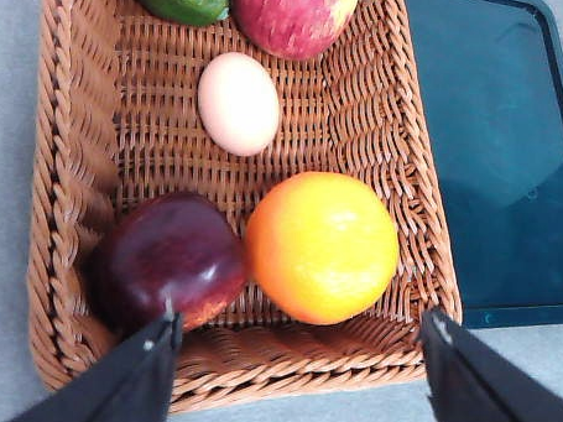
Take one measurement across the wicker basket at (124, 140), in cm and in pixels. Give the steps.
Actual span ≈ 19.6 cm
Opposite edges: (36, 153), (429, 153)
Span in pixels = 429 - 36 = 393 px
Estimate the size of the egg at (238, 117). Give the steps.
Actual span ≈ 5.6 cm
Opposite edges: (238, 53), (238, 155)
Span in pixels = 155 - 53 = 102 px
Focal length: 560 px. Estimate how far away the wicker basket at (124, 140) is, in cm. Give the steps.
Depth = focal length * actual span / span in pixels = 560 * 19.6 / 393 = 27.9 cm
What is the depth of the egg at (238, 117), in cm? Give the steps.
Depth = focal length * actual span / span in pixels = 560 * 5.6 / 102 = 30.7 cm
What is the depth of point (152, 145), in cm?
30.9
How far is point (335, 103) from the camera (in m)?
0.357
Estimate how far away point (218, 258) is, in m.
0.243
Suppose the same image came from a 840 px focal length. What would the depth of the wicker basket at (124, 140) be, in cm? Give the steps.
Depth = focal length * actual span / span in pixels = 840 * 19.6 / 393 = 41.9 cm
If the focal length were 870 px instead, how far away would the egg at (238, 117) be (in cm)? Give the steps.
Depth = focal length * actual span / span in pixels = 870 * 5.6 / 102 = 47.8 cm
